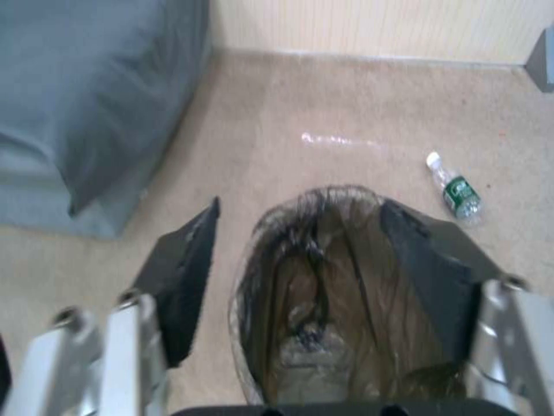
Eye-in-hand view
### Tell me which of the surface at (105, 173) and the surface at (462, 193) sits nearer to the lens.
the surface at (105, 173)

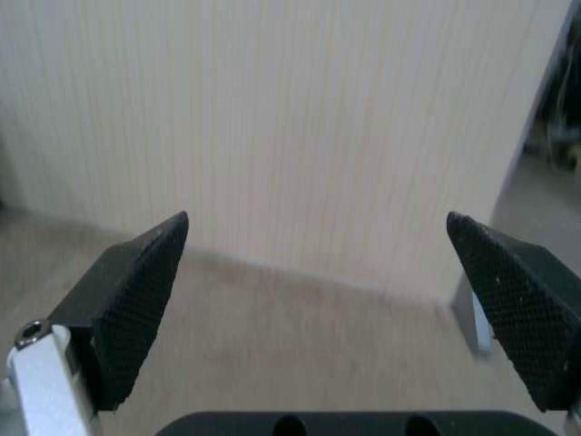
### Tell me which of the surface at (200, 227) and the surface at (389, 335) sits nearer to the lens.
the surface at (389, 335)

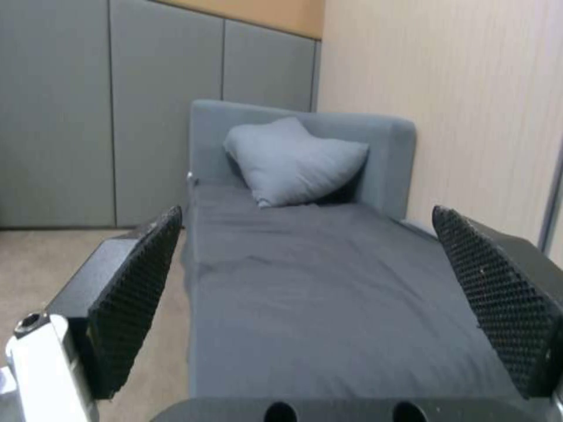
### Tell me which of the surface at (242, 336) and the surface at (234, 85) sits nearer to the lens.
the surface at (242, 336)

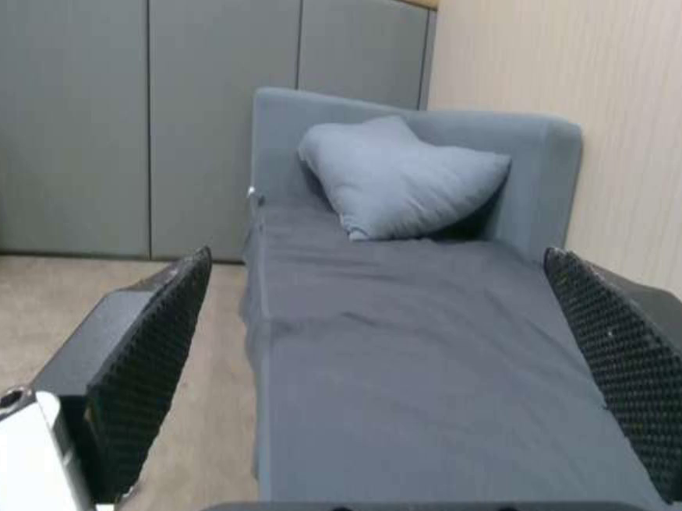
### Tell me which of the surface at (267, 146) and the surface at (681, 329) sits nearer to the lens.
the surface at (681, 329)

